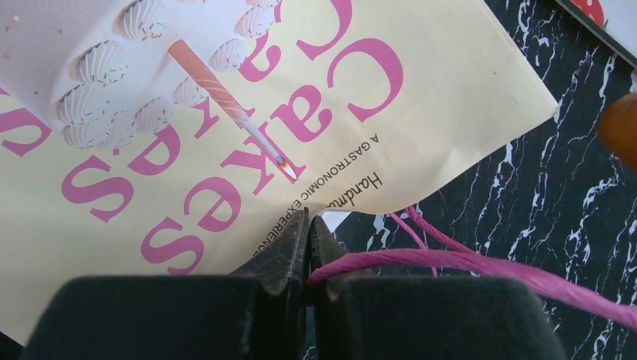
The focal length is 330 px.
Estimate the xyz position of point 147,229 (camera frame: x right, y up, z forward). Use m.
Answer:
(-0.070, -0.020, 0.137)

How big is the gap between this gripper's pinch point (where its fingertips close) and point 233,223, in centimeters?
3.3

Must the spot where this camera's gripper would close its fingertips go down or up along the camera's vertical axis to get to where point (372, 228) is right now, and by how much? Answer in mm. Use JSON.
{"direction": "down", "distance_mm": 24}

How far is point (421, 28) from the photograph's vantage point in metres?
0.135

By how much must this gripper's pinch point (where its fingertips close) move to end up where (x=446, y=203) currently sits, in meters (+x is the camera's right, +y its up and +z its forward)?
(0.137, -0.002, 0.178)

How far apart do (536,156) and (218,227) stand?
0.361 m

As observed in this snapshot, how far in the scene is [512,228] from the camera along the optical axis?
36.2cm

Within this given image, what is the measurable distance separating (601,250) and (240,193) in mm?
498

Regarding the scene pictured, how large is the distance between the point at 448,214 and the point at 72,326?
34.0cm

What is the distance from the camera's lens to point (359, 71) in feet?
0.466

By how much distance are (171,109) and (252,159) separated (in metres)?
0.040

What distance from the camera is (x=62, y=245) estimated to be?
0.132m

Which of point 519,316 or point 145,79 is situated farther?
point 145,79

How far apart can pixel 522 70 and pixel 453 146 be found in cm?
3.8

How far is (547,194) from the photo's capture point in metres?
0.370

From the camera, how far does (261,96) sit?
0.144 metres

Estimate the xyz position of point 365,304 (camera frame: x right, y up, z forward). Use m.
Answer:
(0.005, -0.013, 0.034)

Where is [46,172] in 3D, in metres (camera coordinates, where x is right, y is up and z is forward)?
(-0.104, 0.004, 0.126)

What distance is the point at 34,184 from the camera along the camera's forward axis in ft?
0.411

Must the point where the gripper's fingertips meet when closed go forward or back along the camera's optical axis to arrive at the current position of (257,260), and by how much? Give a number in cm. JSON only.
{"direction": "back", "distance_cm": 5.6}

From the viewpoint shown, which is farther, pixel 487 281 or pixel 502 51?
pixel 502 51

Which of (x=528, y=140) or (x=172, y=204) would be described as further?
(x=528, y=140)

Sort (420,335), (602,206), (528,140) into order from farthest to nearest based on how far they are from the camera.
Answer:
(602,206)
(528,140)
(420,335)

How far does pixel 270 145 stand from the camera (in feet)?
0.480

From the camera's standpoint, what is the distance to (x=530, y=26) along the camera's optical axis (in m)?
0.323

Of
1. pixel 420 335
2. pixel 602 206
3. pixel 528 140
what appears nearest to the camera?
pixel 420 335

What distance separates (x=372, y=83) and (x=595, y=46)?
0.373 m
